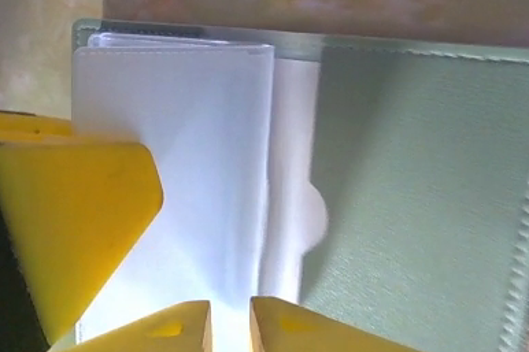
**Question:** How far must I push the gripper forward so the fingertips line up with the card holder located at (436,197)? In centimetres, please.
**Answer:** 4.1

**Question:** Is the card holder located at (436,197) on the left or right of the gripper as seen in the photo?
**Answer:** right

